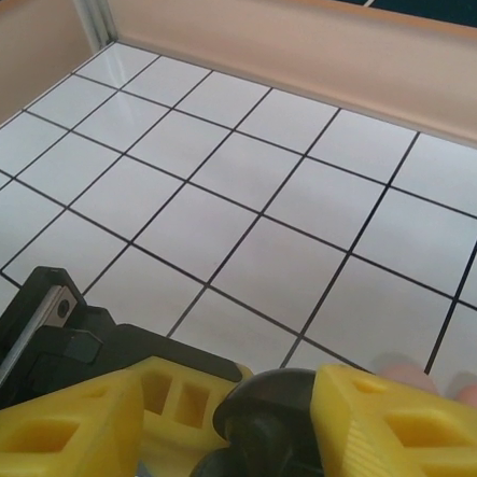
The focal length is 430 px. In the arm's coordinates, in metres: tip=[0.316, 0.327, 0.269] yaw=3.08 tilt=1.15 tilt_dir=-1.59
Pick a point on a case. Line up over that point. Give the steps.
Case: at (264, 429)
Going straight down, the gripper lands at: (233, 403)
Error right in the image ≈ 0.006 m
Error up in the image ≈ -0.007 m
Image right, in the arm's axes = (cos(yaw), sin(yaw)) = (cos(3.08), sin(3.08)) = (-0.998, 0.062)
Image up, in the arm's axes = (-sin(yaw), cos(yaw)) = (-0.062, -0.998)
Move = error right × image right + error up × image up = 0.006 × (-0.998, 0.062) + (-0.007) × (-0.062, -0.998) = (-0.006, 0.007) m
Goal = tip + move = (0.316, 0.327) + (-0.006, 0.007) = (0.310, 0.334) m
Length of the move = √((-0.006)² + 0.007²) = 0.009 m
Lined up before the move (within 0.02 m)? 0.009 < 0.02, so yes
